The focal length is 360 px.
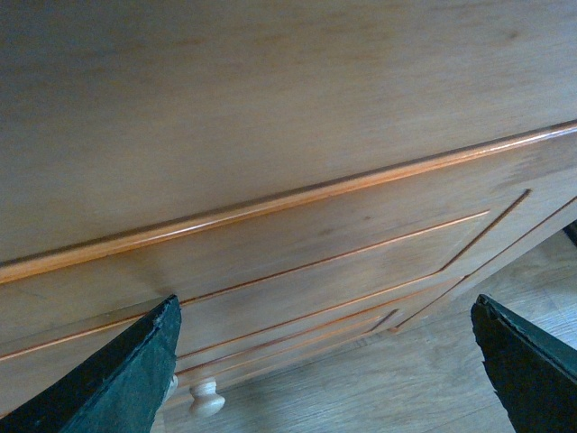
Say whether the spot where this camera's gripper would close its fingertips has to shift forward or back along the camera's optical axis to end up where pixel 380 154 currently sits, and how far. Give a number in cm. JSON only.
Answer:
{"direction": "back", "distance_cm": 2.9}

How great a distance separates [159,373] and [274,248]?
41mm

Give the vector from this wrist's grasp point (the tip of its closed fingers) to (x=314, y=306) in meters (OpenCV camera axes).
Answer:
(0.003, 0.014, 0.055)

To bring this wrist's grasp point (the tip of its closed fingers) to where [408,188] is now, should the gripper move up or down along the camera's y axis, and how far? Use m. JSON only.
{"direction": "up", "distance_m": 0.030}

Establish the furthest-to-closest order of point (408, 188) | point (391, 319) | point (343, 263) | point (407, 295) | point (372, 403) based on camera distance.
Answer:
point (372, 403) > point (391, 319) > point (407, 295) > point (343, 263) > point (408, 188)

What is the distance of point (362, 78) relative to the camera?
56mm

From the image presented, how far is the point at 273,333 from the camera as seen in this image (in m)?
0.180

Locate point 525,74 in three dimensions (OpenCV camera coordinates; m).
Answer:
(0.042, -0.026, 0.063)

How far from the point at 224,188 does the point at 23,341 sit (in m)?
0.074

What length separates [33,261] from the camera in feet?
0.222

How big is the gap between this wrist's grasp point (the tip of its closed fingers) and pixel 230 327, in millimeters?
57

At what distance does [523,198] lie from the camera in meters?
0.117

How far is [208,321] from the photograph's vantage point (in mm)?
127

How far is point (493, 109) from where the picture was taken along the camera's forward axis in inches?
2.73

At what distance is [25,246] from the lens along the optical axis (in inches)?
2.52

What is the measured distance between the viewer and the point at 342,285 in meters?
0.140

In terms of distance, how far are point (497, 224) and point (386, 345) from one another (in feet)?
1.152

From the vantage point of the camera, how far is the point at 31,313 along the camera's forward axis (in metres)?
0.082

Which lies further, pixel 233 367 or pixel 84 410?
pixel 233 367

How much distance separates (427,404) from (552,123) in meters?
0.424

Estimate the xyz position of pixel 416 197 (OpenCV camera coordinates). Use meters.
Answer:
(0.031, -0.006, 0.088)

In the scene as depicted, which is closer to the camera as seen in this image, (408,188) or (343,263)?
(408,188)

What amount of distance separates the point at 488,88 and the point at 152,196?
6.3 cm

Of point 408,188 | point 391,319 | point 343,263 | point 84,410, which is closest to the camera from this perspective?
point 84,410

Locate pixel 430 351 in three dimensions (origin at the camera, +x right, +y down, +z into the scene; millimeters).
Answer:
(177, 163, 447)

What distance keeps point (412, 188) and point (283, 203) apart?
0.032 m

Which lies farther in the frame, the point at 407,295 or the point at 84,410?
the point at 407,295
